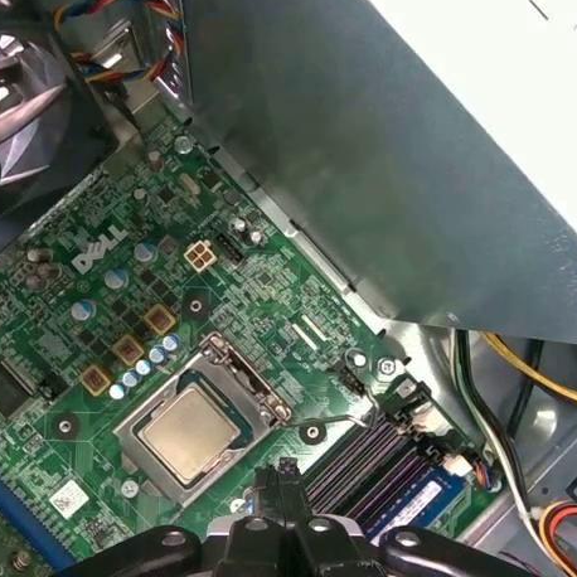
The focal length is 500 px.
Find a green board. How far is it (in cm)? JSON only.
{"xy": [271, 302], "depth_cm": 22.0}
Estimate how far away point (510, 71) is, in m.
0.081
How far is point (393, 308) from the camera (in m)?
0.201
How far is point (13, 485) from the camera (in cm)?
20.9
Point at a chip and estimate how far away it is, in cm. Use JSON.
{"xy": [159, 318], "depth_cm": 21.0}
